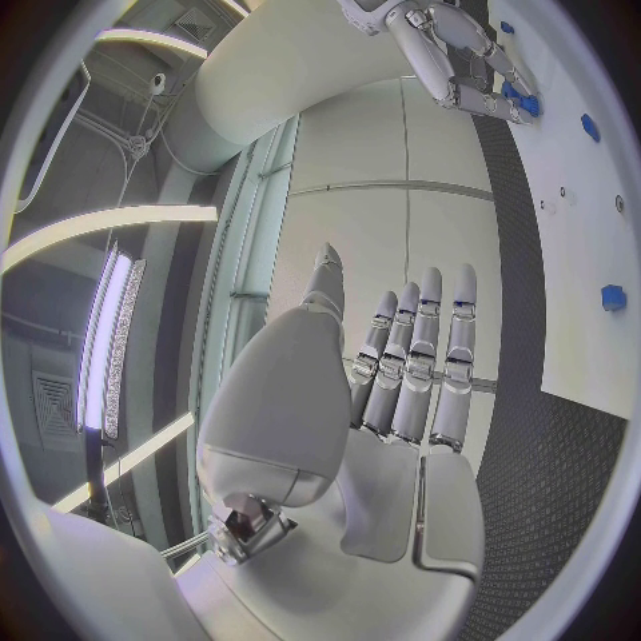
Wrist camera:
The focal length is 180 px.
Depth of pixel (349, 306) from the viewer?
Seen from the camera, pixel (349, 306) lies at a depth of 40 inches.
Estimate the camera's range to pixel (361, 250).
Relative to the camera, pixel (361, 250) sits at a depth of 40 inches.
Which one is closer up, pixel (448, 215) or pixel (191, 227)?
Comparing pixel (448, 215) with pixel (191, 227), the nearer to the camera is pixel (448, 215).
